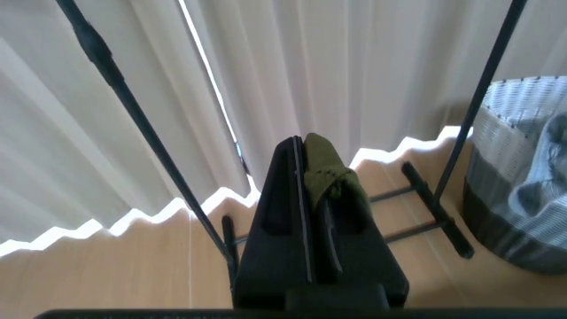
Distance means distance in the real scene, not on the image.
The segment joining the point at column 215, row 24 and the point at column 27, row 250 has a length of 1176 millimetres.
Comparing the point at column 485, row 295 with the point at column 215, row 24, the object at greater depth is the point at column 485, row 295.
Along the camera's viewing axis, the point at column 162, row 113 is 835 millimetres out.
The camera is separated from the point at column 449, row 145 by 1156 millimetres.
